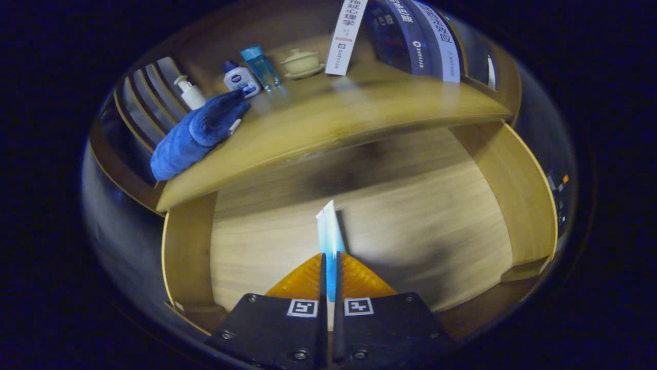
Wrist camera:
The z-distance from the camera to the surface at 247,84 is 0.253 m.
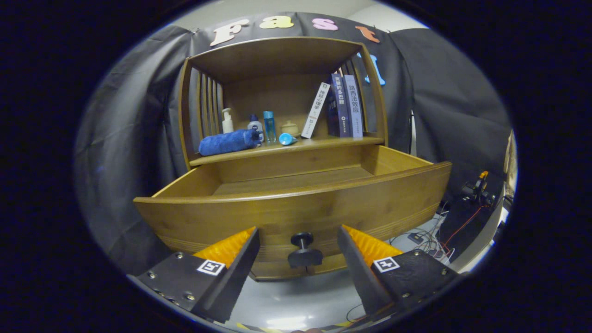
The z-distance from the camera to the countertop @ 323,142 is 0.386 m.
